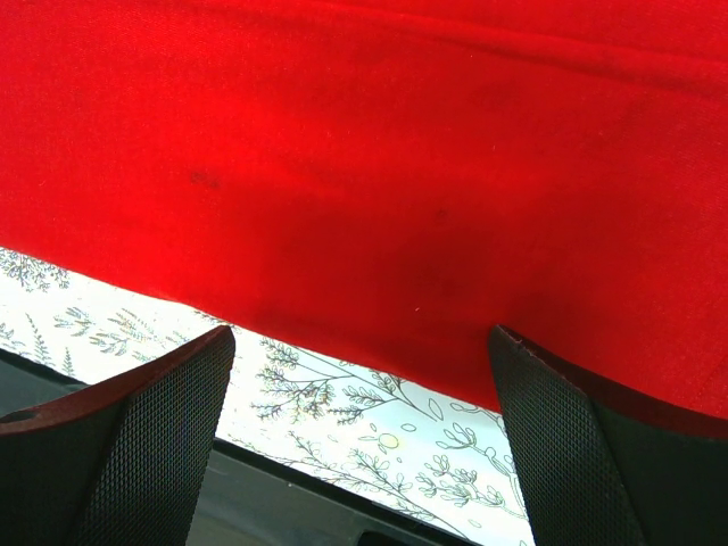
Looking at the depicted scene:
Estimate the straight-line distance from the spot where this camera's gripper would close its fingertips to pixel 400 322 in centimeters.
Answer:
2.0

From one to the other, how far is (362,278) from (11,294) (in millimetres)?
199

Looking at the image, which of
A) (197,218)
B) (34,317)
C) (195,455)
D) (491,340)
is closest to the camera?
(195,455)

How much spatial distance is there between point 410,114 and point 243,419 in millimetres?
166

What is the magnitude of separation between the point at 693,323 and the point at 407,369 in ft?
0.302

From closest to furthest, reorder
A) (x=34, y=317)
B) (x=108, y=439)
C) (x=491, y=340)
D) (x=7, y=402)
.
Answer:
(x=108, y=439)
(x=491, y=340)
(x=34, y=317)
(x=7, y=402)

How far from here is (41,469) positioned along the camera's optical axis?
6.1 centimetres

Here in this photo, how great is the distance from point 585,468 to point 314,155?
0.369 feet

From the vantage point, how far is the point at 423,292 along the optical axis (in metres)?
0.155

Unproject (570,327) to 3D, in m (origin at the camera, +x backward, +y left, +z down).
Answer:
(-0.145, -0.067, 0.016)

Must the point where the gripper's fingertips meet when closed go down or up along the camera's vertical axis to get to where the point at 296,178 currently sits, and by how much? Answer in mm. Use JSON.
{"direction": "up", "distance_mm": 52}

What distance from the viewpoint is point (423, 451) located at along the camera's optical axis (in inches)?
7.63

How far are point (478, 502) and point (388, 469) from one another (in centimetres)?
4.2

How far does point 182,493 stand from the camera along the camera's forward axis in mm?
108

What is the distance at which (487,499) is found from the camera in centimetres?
19.6

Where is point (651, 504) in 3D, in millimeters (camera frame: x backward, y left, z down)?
(-65, -42, 33)

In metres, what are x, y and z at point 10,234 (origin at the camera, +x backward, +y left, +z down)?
(-0.200, 0.161, -0.020)

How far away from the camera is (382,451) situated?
0.662 ft

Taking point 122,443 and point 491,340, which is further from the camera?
point 491,340

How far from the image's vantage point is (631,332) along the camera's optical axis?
0.139 metres

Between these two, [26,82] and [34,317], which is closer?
[26,82]

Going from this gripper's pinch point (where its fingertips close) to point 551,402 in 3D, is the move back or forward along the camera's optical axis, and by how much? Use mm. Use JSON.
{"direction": "back", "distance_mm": 50}

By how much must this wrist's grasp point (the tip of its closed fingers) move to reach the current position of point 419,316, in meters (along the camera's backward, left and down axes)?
(-0.010, -0.021, -0.005)

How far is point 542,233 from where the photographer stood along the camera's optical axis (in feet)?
0.439

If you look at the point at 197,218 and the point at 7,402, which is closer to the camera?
the point at 197,218

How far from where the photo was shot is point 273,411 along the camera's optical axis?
0.696 ft

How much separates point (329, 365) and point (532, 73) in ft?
0.425
